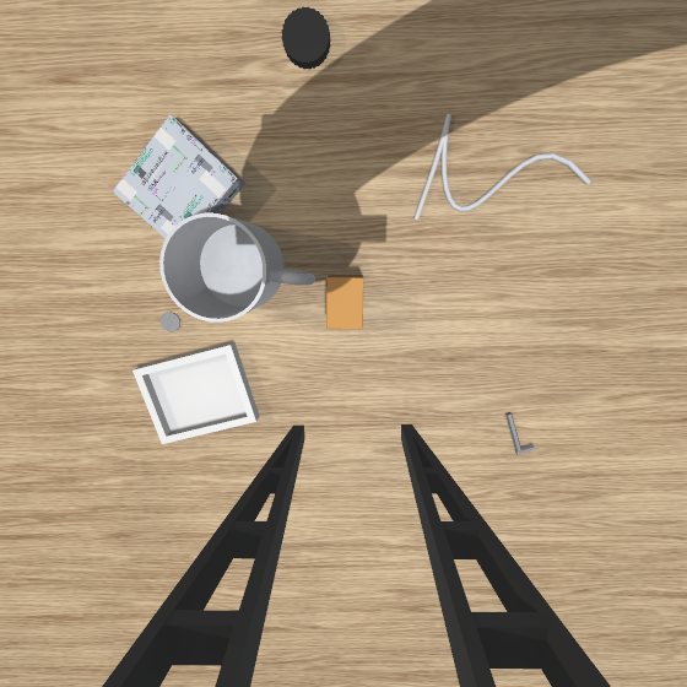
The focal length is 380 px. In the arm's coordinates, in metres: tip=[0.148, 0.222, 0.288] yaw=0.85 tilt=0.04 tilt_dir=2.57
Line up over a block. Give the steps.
Block: at (345, 302)
Spot straight below the gripper: (353, 315)
Gap right in the picture: about -0.008 m
Gap up in the picture: about 0.012 m
Picture right, in the arm's axes = (cos(yaw), sin(yaw)) = (cos(0.85), sin(0.85)) = (0.660, 0.751)
Picture up, in the arm's axes = (-sin(yaw), cos(yaw)) = (-0.751, 0.660)
Move = gap right * picture right + gap up * picture up = -0.008 * (0.660, 0.751) + 0.012 * (-0.751, 0.660) = (-0.014, 0.002) m
Goal = tip + move = (0.148, 0.222) + (-0.014, 0.002) = (0.134, 0.224) m
Distance to move = sqrt((-0.014)^2 + 0.002^2) = 0.014 m
Lined up already (within 0.02 m)? 0.014 < 0.02, so yes
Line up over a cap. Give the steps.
Cap: at (306, 38)
Spot straight below the gripper: (353, 315)
Gap right in the picture: about -0.041 m
Gap up in the picture: about 0.239 m
Picture right, in the arm's axes = (cos(yaw), sin(yaw)) = (cos(0.85), sin(0.85)) = (0.660, 0.751)
Picture up, in the arm's axes = (-sin(yaw), cos(yaw)) = (-0.751, 0.660)
Move = gap right * picture right + gap up * picture up = -0.041 * (0.660, 0.751) + 0.239 * (-0.751, 0.660) = (-0.207, 0.127) m
Goal = tip + move = (0.148, 0.222) + (-0.207, 0.127) = (-0.059, 0.349) m
Distance to move = sqrt((-0.207)^2 + 0.127^2) = 0.243 m
Lined up already (within 0.02 m)? 0.243 >= 0.02, so no
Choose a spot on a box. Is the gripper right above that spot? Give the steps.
Box: at (177, 179)
Spot straight below the gripper: (353, 315)
Gap right in the picture: about -0.159 m
Gap up in the picture: about 0.122 m
Picture right, in the arm's axes = (cos(yaw), sin(yaw)) = (cos(0.85), sin(0.85)) = (0.660, 0.751)
Picture up, in the arm's axes = (-sin(yaw), cos(yaw)) = (-0.751, 0.660)
Move = gap right * picture right + gap up * picture up = -0.159 * (0.660, 0.751) + 0.122 * (-0.751, 0.660) = (-0.197, -0.039) m
Goal = tip + move = (0.148, 0.222) + (-0.197, -0.039) = (-0.049, 0.183) m
Distance to move = sqrt((-0.197)^2 + (-0.039)^2) = 0.201 m
Lined up (within 0.02 m)? 0.201 >= 0.02, so no
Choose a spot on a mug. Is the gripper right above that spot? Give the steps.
Mug: at (223, 266)
Spot straight below the gripper: (353, 315)
Gap right in the picture: about -0.131 m
Gap up in the picture: about 0.043 m
Picture right, in the arm's axes = (cos(yaw), sin(yaw)) = (cos(0.85), sin(0.85)) = (0.660, 0.751)
Picture up, in the arm's axes = (-sin(yaw), cos(yaw)) = (-0.751, 0.660)
Move = gap right * picture right + gap up * picture up = -0.131 * (0.660, 0.751) + 0.043 * (-0.751, 0.660) = (-0.119, -0.070) m
Goal = tip + move = (0.148, 0.222) + (-0.119, -0.070) = (0.029, 0.152) m
Distance to move = sqrt((-0.119)^2 + (-0.070)^2) = 0.138 m
Lined up (within 0.02 m)? 0.138 >= 0.02, so no
